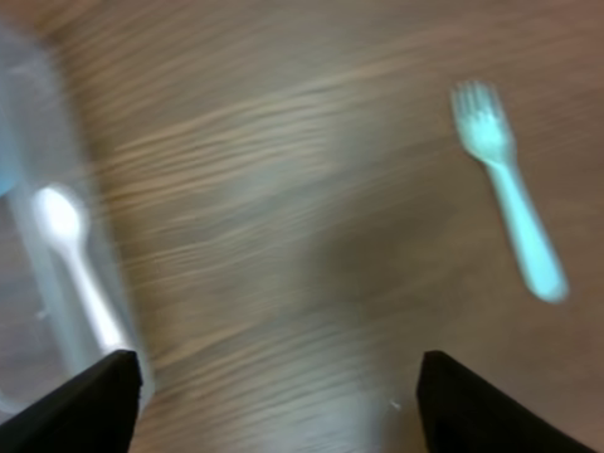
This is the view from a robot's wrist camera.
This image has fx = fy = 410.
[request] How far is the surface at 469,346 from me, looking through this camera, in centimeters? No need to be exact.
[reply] ~31 centimeters
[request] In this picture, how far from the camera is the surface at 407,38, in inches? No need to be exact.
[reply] ~11 inches
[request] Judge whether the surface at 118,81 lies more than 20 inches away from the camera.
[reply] no
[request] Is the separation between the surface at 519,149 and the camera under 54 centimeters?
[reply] yes
